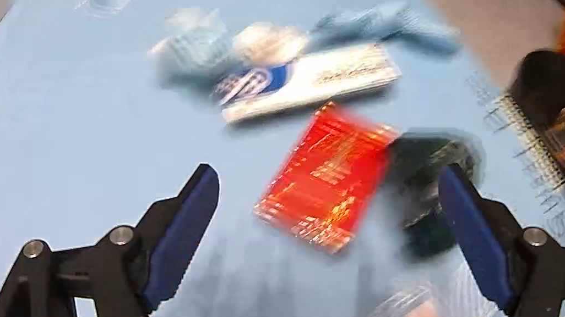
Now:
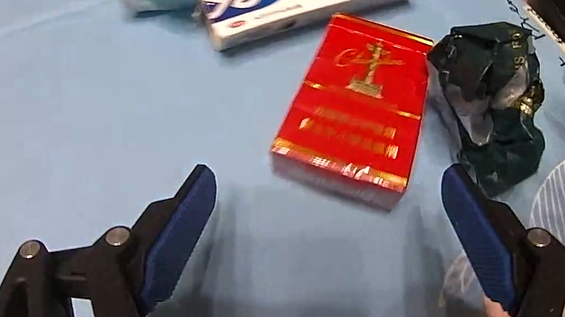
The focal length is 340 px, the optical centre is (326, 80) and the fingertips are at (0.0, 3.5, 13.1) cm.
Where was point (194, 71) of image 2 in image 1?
[208, 138]
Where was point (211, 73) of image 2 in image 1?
[222, 140]
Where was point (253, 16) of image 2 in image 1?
[259, 102]
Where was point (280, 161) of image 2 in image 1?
[261, 217]
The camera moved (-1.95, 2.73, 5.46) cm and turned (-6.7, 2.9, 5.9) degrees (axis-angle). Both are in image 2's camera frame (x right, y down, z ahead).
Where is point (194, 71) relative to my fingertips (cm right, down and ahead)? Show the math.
Same point in image 1: (208, 138)
Lens distortion: too large to triangulate
Depth by eye: about 17.5 cm
Right of the camera: about -7.2 cm
Down from the camera: about -0.5 cm
Offset = (right, down, depth) - fingertips = (-7.2, -0.5, 17.5) - (0.0, 3.5, 13.1) = (-7.2, -4.0, 4.4) cm
Between the fingers? no
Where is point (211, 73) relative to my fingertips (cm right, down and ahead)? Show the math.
Same point in image 1: (222, 140)
Lens distortion: too large to triangulate
Depth by eye: about 17.5 cm
Right of the camera: about -6.2 cm
Down from the camera: about -0.3 cm
Offset = (right, down, depth) - fingertips = (-6.2, -0.3, 17.5) - (0.0, 3.5, 13.1) = (-6.2, -3.8, 4.4) cm
Between the fingers? no
